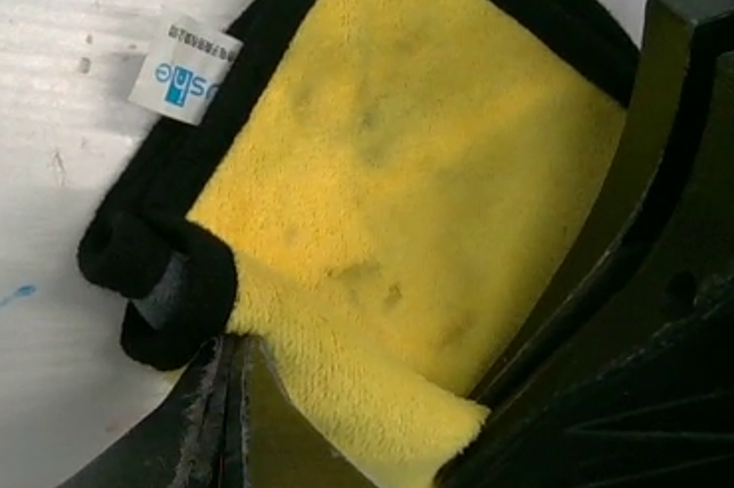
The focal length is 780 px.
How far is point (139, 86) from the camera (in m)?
0.162
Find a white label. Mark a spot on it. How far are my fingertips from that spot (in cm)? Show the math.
Where the fingertips would meet: pixel (237, 352), depth ~ 14.8 cm
White label: pixel (191, 58), depth ~ 16.4 cm
Forward = object depth - fingertip depth = 16.4 - 14.8 = 1.6 cm
Right of the fingertips ~ -1.1 cm
Down from the fingertips ~ -6.0 cm
Straight-line distance = sqrt(forward**2 + right**2 + down**2) = sqrt(1.6**2 + (-1.1)**2 + (-6.0)**2) = 6.3 cm
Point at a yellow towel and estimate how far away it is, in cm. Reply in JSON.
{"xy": [375, 199], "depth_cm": 18.4}
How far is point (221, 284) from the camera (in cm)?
15.2
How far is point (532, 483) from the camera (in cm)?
17.5
